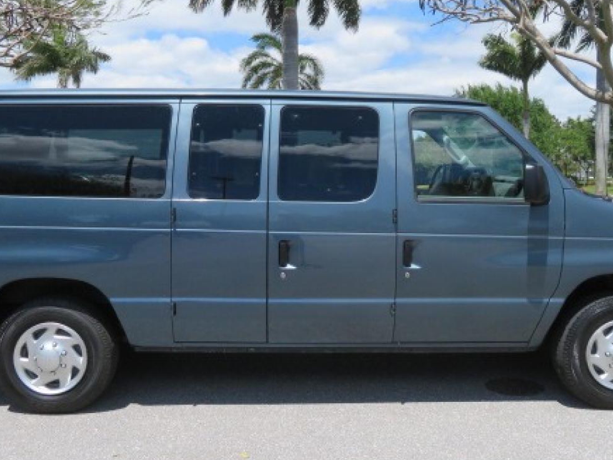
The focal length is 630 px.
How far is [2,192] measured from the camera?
13.8ft

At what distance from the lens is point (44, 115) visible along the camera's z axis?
14.1ft

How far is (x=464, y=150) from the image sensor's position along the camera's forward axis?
4364 mm

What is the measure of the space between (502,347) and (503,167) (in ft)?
4.08

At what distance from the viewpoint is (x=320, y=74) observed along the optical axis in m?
39.6

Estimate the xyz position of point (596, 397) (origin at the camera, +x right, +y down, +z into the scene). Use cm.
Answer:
(197, 113, 433)

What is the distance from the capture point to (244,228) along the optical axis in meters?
4.18

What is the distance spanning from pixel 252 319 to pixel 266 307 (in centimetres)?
13

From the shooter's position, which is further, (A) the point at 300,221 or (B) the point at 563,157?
(B) the point at 563,157

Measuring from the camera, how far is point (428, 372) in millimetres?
5092

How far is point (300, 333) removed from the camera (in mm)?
4281

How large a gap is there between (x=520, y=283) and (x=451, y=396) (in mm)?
979

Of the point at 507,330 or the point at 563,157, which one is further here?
the point at 563,157

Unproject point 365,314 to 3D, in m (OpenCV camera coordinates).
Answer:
(0.40, 0.56, 4.25)

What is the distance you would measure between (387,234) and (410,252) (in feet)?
0.64

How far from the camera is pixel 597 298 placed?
4432mm

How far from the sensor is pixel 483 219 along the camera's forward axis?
424cm

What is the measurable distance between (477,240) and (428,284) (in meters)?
0.44

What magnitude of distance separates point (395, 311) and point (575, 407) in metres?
1.44

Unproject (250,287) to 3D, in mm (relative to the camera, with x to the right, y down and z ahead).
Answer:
(-370, 379, 4214)
